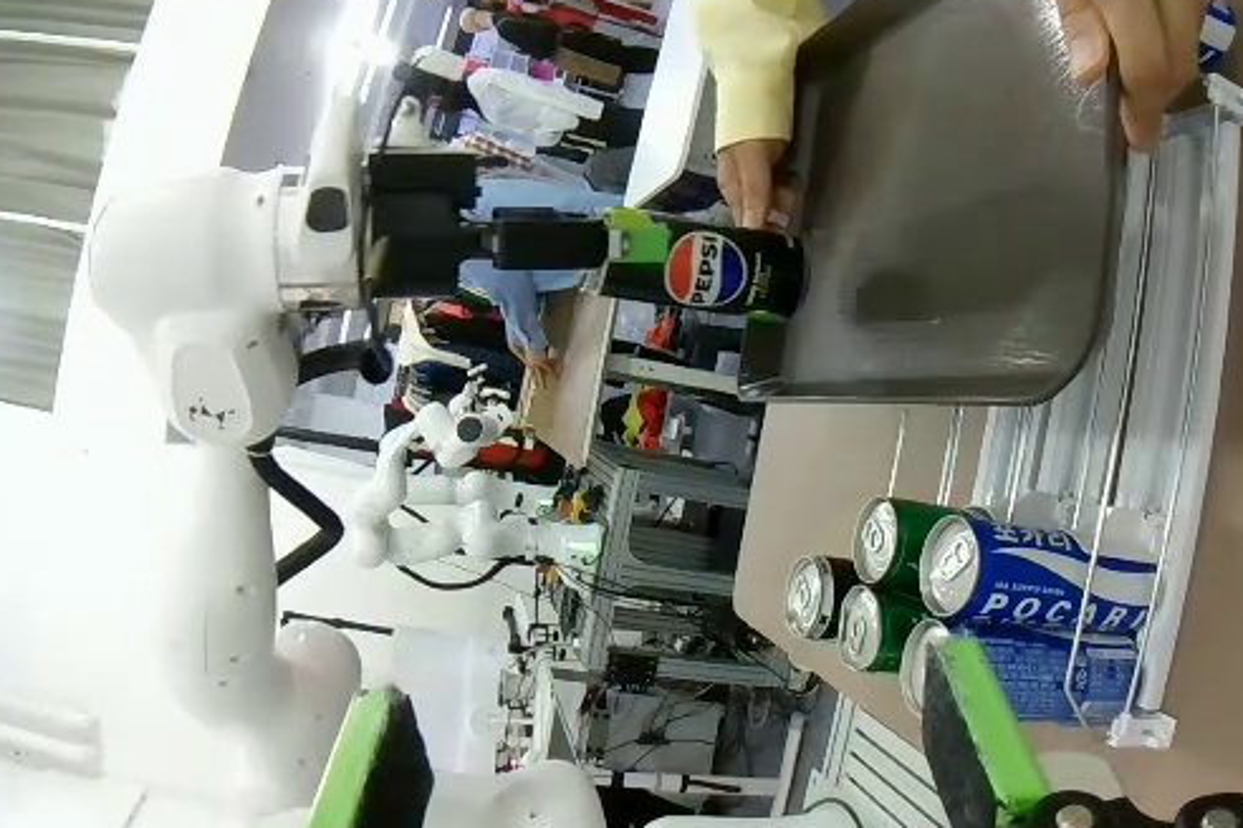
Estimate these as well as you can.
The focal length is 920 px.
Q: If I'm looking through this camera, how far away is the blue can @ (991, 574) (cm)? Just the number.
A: 43.3
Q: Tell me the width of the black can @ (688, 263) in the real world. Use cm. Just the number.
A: 5.1
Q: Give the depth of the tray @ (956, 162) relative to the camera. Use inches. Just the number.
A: 19.1
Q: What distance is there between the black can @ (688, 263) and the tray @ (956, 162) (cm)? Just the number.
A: 16.7
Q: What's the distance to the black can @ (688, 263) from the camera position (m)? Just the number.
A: 0.540
